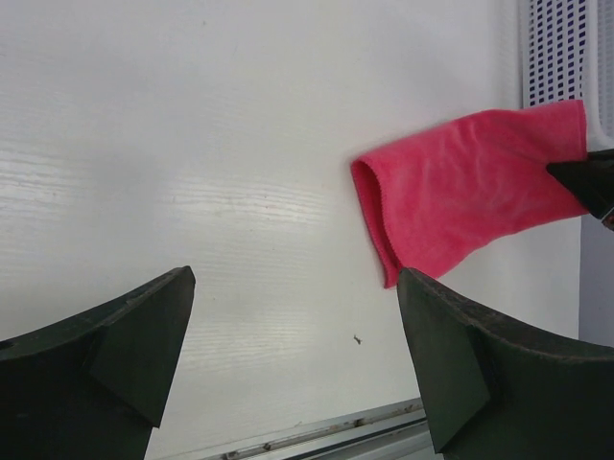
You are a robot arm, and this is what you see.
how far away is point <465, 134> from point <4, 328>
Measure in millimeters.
~437 mm.
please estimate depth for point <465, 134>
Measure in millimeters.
~418 mm.
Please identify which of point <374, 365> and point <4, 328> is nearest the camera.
Point <4, 328>.
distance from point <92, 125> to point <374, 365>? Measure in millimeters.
~315 mm.
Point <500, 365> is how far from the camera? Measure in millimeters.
~73 mm.
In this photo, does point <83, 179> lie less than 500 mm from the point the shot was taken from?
Yep.
